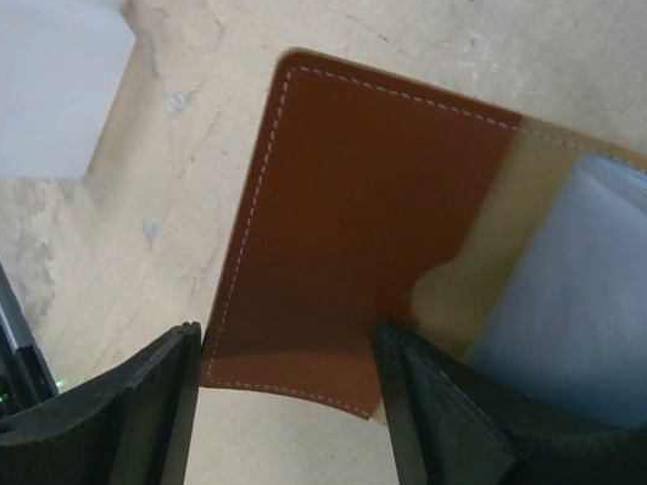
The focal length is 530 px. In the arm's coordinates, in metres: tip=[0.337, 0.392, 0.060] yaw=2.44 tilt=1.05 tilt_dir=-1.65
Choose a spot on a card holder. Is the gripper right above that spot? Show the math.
Card holder: at (405, 180)
Spot straight below the gripper: (291, 309)
Offset right in the image ≈ 0.036 m
Offset up in the image ≈ 0.035 m
Image right, in the arm's axes = (cos(yaw), sin(yaw)) = (cos(2.44), sin(2.44)) = (-0.764, 0.645)
Image up, in the arm's axes = (-sin(yaw), cos(yaw)) = (-0.645, -0.764)
Move = offset right × image right + offset up × image up = 0.036 × (-0.764, 0.645) + 0.035 × (-0.645, -0.764) = (-0.050, -0.004) m
Target = tip + move = (0.337, 0.392) + (-0.050, -0.004) = (0.287, 0.388) m
Distance to move = √((-0.050)² + (-0.004)²) = 0.050 m
Lined up (within 0.02 m)? 0.050 ≥ 0.02, so no
